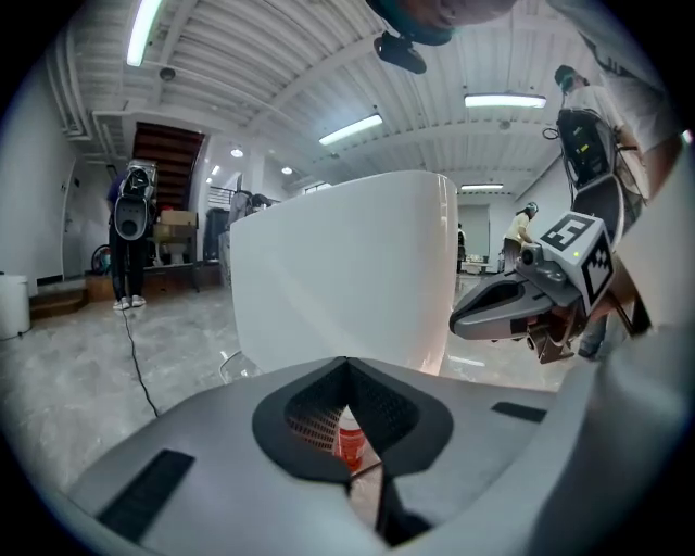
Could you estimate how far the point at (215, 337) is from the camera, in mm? 742 millimetres
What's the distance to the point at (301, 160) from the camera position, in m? 3.51 metres
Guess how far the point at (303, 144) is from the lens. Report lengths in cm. 302 centimetres
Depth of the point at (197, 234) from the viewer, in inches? 82 inches
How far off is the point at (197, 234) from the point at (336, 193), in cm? 307 centimetres
